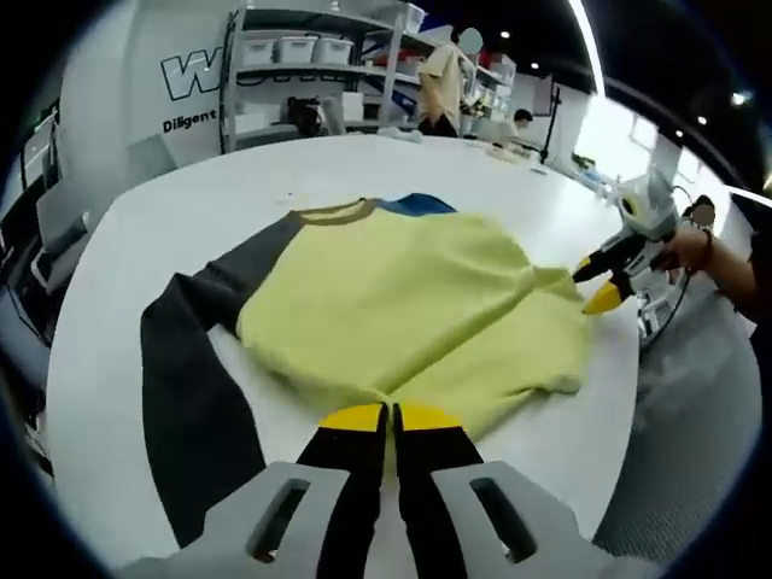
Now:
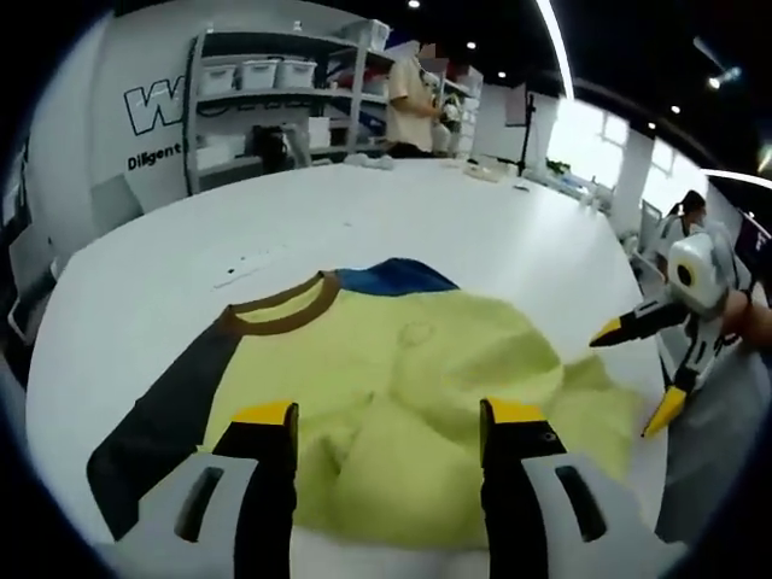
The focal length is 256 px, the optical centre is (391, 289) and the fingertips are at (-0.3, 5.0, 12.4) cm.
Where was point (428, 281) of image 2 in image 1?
[439, 208]
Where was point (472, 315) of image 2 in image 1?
[467, 225]
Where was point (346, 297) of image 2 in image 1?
[380, 212]
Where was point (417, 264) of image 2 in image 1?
[433, 198]
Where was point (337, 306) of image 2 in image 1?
[373, 216]
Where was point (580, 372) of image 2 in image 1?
[550, 279]
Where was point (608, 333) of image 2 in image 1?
[582, 269]
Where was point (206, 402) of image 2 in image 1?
[272, 258]
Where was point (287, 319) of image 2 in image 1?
[337, 219]
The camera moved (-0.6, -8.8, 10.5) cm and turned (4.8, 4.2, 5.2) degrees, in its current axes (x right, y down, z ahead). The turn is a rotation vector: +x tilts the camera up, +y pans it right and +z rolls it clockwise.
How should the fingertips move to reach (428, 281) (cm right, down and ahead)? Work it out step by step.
Same point in image 1: (439, 208)
Lens distortion: too large to triangulate
Depth by eye ≈ 28.1 cm
Right of the camera = (x - centre x) · depth / focal length = (428 - 391) · 28.1 / 256 = 4.1 cm
Down from the camera = (y - centre y) · depth / focal length = (281 - 289) · 28.1 / 256 = -0.9 cm
From the fingertips = (right, down, depth) - fingertips = (4.1, -0.9, 28.1) - (-0.3, 5.0, 12.4) = (4.4, -5.9, 15.7) cm
Would closing now pinch that exact spot? no
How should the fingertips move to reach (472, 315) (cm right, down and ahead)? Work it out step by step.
Same point in image 1: (467, 225)
Lens distortion: too large to triangulate
Depth by eye ≈ 23.0 cm
Right of the camera ≈ 7.5 cm
Down from the camera ≈ 2.5 cm
From the fingertips = (right, down, depth) - fingertips = (7.5, 2.5, 23.0) - (-0.3, 5.0, 12.4) = (7.8, -2.5, 10.6) cm
Would closing now pinch that exact spot? no
